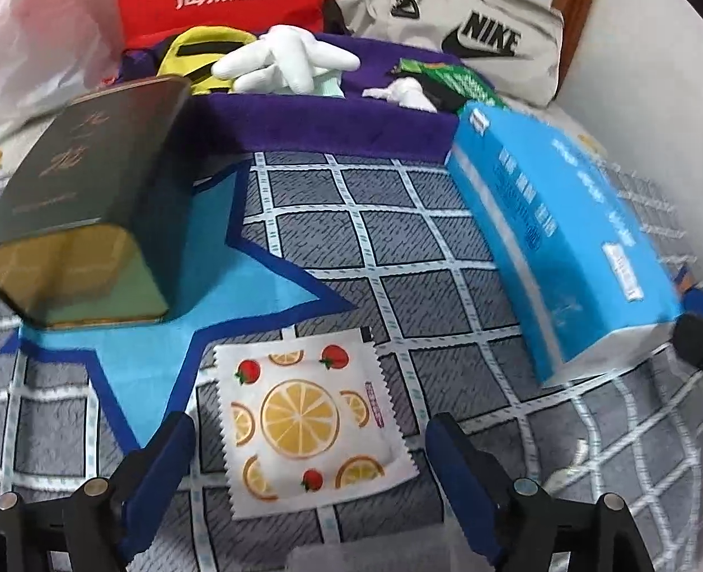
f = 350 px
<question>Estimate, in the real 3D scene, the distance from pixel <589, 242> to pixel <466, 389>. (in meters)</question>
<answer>Just about 0.081 m.</answer>
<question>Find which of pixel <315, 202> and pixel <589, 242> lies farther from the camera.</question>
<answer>I think pixel <315, 202>.</answer>
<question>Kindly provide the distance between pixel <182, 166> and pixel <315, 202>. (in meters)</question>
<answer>approx 0.070 m</answer>
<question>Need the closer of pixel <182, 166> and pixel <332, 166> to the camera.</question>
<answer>Looks like pixel <182, 166>.</answer>
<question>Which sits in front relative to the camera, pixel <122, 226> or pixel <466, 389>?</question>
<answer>Pixel <122, 226>, it seems.</answer>
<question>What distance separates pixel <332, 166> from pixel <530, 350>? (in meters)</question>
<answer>0.147 m or so.</answer>
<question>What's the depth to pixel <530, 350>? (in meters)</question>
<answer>Its depth is about 0.145 m.</answer>
